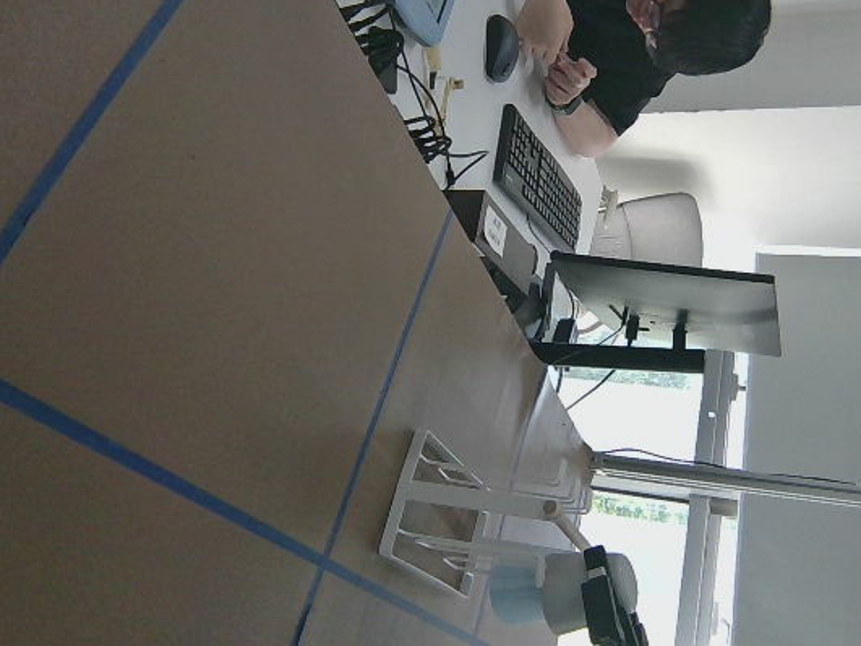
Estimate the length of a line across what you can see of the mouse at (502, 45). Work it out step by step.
Actual size ≈ 9.8 cm
Edge pixels: (502, 17), (502, 80)
Size in pixels = 80 − 17 = 63 px
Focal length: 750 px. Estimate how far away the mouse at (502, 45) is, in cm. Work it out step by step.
Depth = focal length × actual size / size in pixels = 750 × 9.8 / 63 = 116.7 cm
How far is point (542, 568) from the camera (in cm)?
73.5
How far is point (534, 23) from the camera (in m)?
1.255
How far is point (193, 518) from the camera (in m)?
0.520
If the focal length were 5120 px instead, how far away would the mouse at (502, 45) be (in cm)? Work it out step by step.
Depth = focal length × actual size / size in pixels = 5120 × 9.8 / 63 = 796.4 cm
